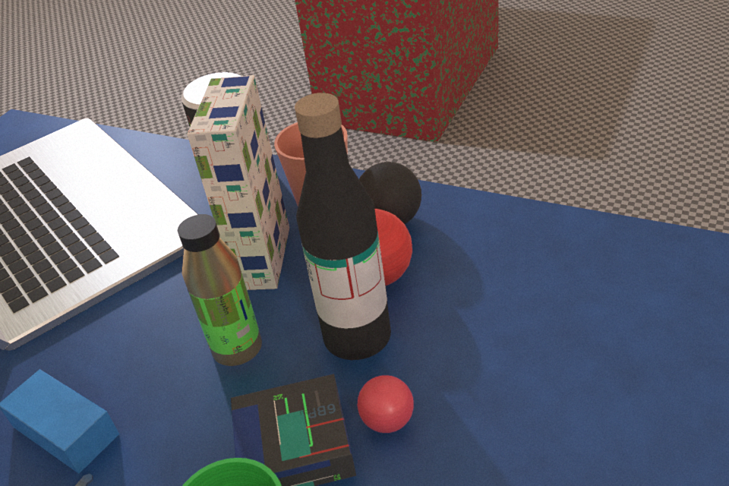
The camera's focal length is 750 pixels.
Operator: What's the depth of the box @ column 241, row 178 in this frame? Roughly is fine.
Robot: 63 cm
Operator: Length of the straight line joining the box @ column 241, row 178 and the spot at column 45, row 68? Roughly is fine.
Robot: 242 cm
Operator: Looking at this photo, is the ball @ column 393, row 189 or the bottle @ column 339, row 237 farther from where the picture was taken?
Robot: the ball
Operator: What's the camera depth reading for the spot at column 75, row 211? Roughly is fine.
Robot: 82 cm
